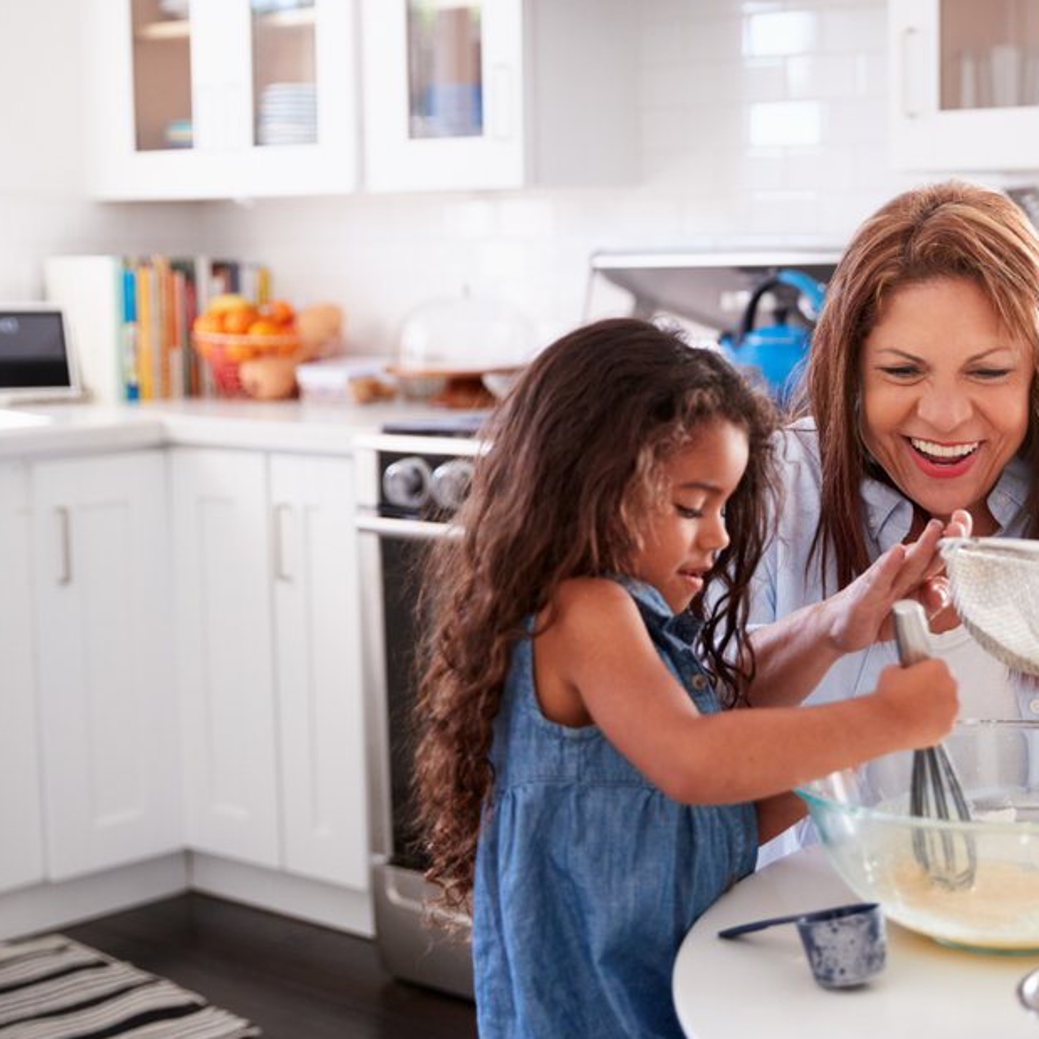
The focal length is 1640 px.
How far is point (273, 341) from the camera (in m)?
3.70
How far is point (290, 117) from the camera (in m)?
3.49
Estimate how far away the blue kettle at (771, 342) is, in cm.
278.3
